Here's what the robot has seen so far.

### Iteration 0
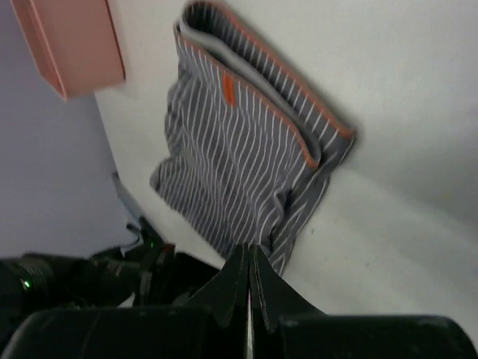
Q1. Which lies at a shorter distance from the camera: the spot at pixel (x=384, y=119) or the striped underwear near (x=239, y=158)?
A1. the spot at pixel (x=384, y=119)


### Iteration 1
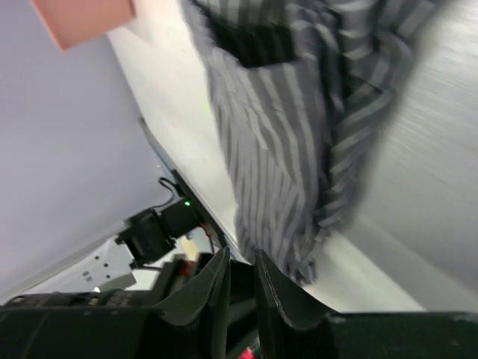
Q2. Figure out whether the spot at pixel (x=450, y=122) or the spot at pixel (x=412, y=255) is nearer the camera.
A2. the spot at pixel (x=450, y=122)

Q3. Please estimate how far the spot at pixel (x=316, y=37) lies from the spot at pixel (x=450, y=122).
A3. 4.8 centimeters

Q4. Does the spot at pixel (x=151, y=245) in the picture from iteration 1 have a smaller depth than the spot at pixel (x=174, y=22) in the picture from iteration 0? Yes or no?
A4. no

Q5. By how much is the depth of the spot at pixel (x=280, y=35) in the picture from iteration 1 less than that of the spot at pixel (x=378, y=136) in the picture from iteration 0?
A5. 3.7 centimeters


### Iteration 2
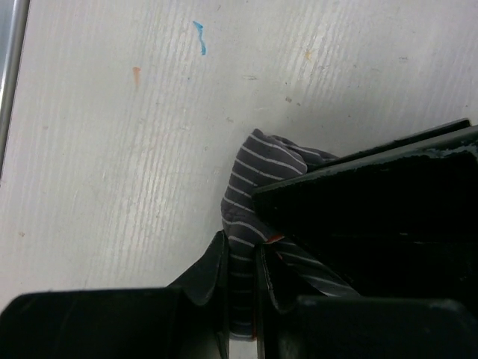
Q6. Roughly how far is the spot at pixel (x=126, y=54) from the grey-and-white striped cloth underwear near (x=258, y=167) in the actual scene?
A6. 8.7 centimeters

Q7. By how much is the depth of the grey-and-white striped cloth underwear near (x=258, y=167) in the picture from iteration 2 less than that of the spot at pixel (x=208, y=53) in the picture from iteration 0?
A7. 9.1 centimeters

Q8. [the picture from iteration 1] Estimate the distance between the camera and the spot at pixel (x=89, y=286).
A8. 45.5 centimeters

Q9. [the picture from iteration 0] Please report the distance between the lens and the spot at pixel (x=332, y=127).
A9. 16.6 centimeters

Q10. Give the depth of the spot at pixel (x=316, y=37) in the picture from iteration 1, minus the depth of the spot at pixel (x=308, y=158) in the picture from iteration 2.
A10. -5.0 centimeters

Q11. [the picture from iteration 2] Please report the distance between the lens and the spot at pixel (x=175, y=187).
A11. 15.6 centimeters

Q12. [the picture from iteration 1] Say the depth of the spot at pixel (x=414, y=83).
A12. 8.8 centimeters

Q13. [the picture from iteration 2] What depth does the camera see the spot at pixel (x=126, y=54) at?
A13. 14.4 centimeters

